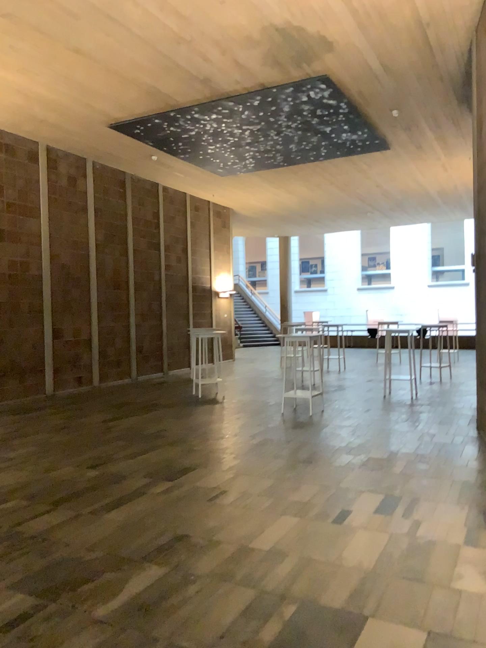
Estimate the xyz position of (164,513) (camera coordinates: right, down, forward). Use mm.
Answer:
(-603, 1455, 4086)

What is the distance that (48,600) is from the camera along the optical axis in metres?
2.89

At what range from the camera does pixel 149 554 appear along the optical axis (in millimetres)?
3410

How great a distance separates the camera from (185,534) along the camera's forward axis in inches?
146

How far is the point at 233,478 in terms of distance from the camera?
15.9 feet

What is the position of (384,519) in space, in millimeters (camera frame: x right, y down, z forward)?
(1022, 1429, 3908)

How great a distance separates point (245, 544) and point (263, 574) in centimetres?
43

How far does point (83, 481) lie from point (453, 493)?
315 centimetres

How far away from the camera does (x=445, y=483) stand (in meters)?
4.57

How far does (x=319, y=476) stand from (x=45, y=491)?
2370mm

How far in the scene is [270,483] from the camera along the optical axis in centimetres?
471

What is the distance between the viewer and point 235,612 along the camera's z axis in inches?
107

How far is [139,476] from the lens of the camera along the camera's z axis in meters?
4.94

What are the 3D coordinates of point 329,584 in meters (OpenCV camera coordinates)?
(0.47, 1.46, 3.00)

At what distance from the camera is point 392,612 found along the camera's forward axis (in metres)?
2.71
